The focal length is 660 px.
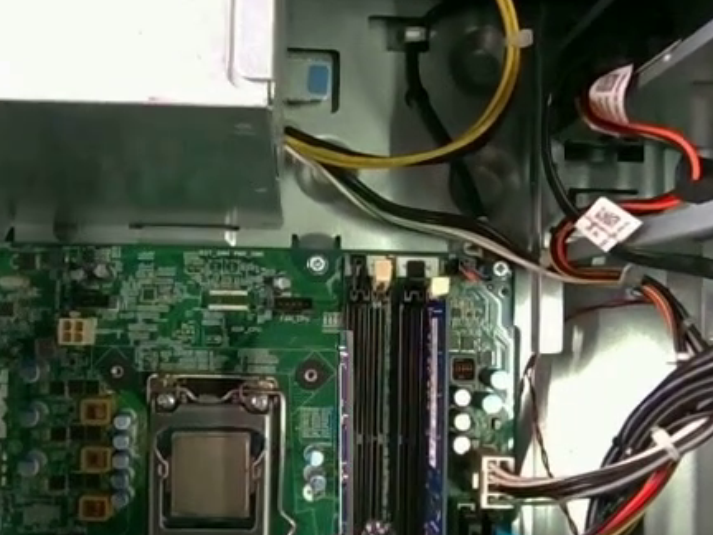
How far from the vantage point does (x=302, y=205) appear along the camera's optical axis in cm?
27.0

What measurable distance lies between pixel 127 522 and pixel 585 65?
23.1cm

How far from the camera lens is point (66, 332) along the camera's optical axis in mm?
243

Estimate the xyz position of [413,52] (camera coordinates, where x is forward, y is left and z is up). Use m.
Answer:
(0.279, -0.023, 0.089)

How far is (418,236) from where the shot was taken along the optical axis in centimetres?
27.0

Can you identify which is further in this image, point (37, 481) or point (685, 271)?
point (37, 481)

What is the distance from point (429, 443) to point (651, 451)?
0.073m

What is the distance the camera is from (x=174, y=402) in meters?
0.245

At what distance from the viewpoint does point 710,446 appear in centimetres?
28.7

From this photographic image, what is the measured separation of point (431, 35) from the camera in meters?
0.282

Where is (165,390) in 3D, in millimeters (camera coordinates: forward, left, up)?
(244, 73, -47)

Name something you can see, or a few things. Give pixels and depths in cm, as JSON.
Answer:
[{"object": "power supply", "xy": [33, 33], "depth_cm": 11.4}, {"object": "CPU socket", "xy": [212, 473], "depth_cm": 24.1}, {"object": "green motherboard", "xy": [33, 398], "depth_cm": 24.2}]

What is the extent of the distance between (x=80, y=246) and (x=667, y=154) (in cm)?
24.2

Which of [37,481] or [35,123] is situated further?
[37,481]

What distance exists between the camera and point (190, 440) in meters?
0.241

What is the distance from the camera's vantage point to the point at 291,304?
252mm

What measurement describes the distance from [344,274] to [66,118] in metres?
0.146

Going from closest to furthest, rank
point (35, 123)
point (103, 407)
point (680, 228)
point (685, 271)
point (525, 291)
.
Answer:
1. point (35, 123)
2. point (680, 228)
3. point (685, 271)
4. point (103, 407)
5. point (525, 291)
